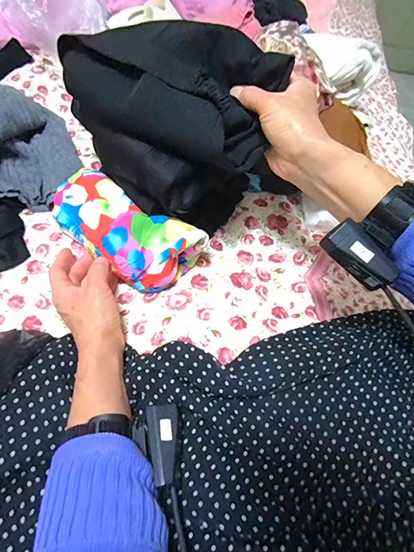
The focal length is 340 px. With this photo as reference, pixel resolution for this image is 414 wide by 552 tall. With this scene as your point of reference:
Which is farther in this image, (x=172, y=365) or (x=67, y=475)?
(x=172, y=365)

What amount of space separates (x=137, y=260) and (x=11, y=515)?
26.6 centimetres

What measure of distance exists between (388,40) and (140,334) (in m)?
2.26

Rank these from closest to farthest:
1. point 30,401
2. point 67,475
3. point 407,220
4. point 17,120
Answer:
point 67,475
point 407,220
point 30,401
point 17,120

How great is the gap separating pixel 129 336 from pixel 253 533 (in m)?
0.23

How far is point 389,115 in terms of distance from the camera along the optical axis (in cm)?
71.7

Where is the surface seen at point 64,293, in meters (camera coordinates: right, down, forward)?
(-0.161, 0.019, 0.381)

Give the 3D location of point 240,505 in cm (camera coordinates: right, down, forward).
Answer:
(3.0, 20.3, 29.9)

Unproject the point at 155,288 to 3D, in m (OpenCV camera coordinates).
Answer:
(-0.065, 0.015, 0.421)

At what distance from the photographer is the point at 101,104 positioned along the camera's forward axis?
387 mm

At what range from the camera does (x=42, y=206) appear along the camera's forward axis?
48.4 cm

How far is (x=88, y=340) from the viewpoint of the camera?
1.164 feet

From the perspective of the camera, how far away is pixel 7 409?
31.9cm

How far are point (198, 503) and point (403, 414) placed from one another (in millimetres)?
234

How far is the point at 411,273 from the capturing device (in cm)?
30.2

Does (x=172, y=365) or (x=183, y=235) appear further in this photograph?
(x=183, y=235)

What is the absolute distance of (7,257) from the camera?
0.43 metres

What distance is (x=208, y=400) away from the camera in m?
0.34

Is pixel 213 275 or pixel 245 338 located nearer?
pixel 245 338

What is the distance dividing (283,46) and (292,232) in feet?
0.83

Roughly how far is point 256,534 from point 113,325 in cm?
23.5

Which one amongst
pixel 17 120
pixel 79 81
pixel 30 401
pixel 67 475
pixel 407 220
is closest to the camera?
pixel 67 475

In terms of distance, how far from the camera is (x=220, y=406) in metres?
0.34
